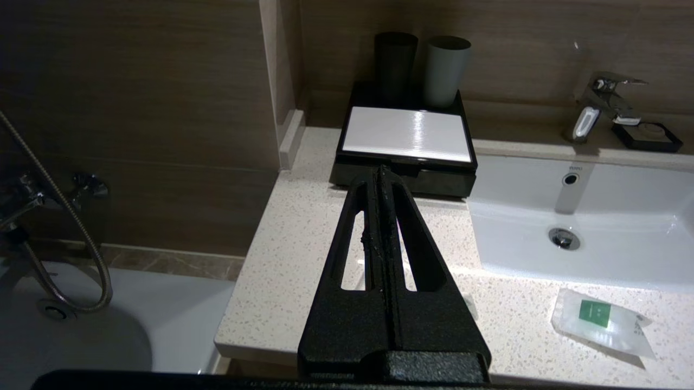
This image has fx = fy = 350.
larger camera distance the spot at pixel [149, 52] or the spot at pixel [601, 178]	the spot at pixel [601, 178]
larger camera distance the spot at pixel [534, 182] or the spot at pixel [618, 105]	the spot at pixel [534, 182]
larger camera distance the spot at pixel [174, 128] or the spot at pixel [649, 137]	the spot at pixel [649, 137]
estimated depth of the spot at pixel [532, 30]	64 centimeters
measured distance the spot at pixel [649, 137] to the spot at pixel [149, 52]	88 centimeters
